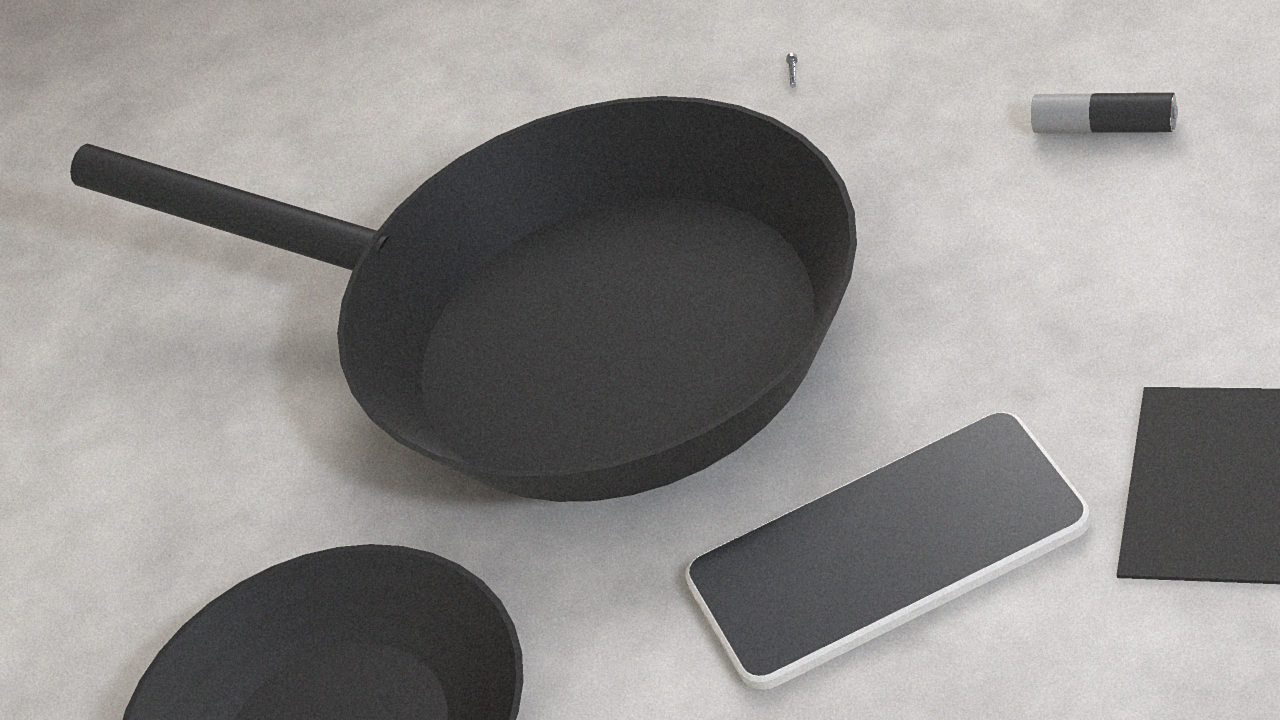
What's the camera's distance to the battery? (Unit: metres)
~1.151 meters

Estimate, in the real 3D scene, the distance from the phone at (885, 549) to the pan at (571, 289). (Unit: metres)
~0.236 meters

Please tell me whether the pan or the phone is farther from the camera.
the pan

